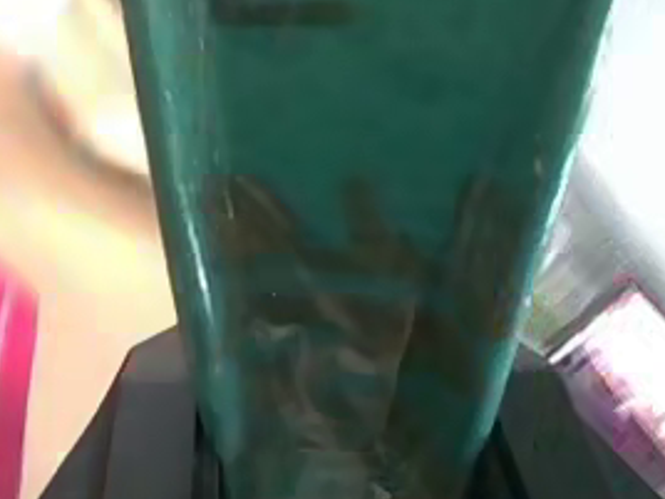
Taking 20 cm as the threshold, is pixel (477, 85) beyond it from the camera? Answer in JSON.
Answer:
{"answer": false}
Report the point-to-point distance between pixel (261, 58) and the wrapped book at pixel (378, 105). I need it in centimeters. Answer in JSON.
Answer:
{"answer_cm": 0.8}
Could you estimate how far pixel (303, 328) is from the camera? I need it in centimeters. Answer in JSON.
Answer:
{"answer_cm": 6.9}
